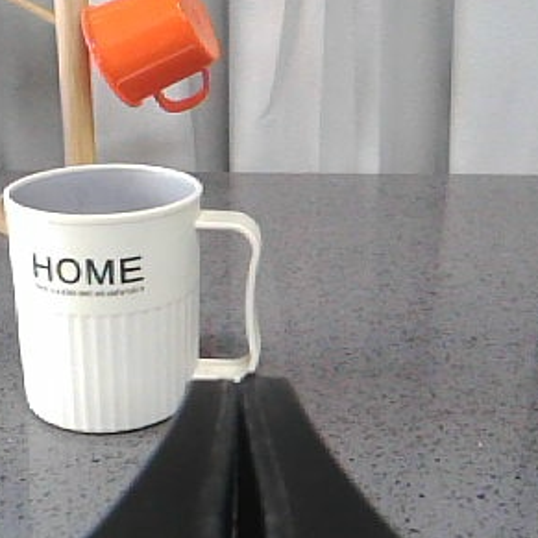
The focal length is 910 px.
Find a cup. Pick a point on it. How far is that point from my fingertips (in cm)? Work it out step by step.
Where the fingertips would meet: pixel (257, 474), depth ≈ 11.7 cm
Cup: pixel (102, 235), depth ≈ 34.6 cm
Ahead = object depth - fingertip depth = 34.6 - 11.7 = 22.9 cm
Right of the fingertips ≈ -5.3 cm
Down from the fingertips ≈ -2.8 cm
Straight-line distance = √(ahead² + right² + down²) = √(22.9² + (-5.3)² + (-2.8)²) = 23.7 cm
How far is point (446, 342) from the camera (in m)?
0.460
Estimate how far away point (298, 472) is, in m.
0.086
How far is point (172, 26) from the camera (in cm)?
59.4
